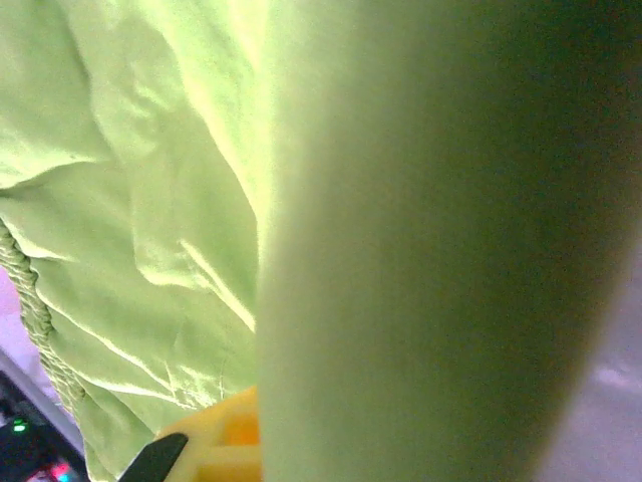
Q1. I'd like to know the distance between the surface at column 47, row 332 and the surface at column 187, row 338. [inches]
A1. 3.9

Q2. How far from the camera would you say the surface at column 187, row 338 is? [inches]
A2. 4.8

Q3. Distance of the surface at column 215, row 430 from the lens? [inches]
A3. 2.6

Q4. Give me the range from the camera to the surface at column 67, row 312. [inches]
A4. 6.1

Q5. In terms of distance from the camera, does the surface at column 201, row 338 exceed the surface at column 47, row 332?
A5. no

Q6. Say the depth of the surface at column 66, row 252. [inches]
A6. 5.7

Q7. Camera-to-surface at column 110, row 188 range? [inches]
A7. 5.0

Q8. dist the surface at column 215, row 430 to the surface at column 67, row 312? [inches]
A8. 4.7

